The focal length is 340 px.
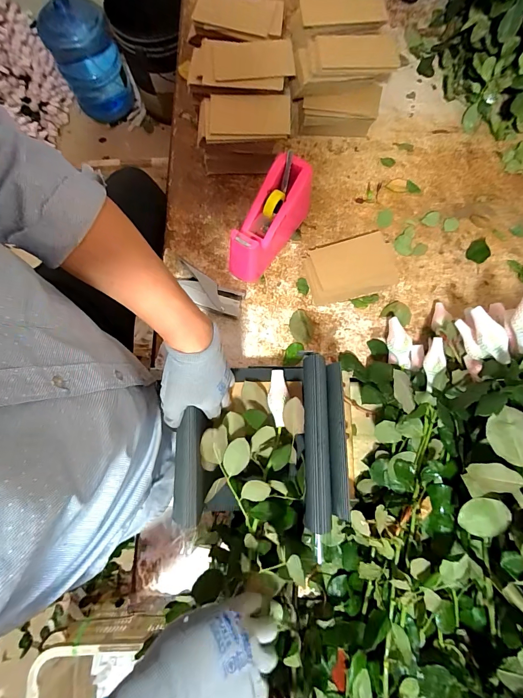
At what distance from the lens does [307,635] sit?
0.50 m

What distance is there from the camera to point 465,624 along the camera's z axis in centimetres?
51.4

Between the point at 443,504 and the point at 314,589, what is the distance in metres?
0.24

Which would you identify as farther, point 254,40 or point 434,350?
point 254,40

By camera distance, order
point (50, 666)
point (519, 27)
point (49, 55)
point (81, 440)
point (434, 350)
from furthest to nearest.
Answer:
point (49, 55) → point (50, 666) → point (519, 27) → point (434, 350) → point (81, 440)

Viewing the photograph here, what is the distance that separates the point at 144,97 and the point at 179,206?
1.23 meters

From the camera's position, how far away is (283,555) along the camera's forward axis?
0.42m

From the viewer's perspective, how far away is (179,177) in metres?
0.68

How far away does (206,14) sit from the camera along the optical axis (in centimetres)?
62.8

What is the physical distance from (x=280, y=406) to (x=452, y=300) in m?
0.39

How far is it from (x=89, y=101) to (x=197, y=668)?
6.589ft

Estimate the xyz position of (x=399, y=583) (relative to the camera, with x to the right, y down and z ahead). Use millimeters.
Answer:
(187, 316, 462)

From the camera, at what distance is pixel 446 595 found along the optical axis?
45.8 cm

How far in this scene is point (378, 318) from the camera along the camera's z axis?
24.58 inches

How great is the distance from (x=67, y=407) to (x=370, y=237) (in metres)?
0.56

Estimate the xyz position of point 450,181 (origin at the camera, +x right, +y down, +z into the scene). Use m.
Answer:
(0.375, -0.334, 0.680)

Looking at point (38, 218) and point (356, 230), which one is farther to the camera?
point (356, 230)

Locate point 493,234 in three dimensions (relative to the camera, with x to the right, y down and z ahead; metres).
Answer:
(0.446, -0.219, 0.654)

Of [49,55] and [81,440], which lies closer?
[81,440]

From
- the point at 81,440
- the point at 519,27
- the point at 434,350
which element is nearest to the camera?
the point at 81,440

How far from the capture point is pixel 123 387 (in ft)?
1.19

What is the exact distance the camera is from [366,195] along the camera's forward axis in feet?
2.21

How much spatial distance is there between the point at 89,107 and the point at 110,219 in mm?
1705
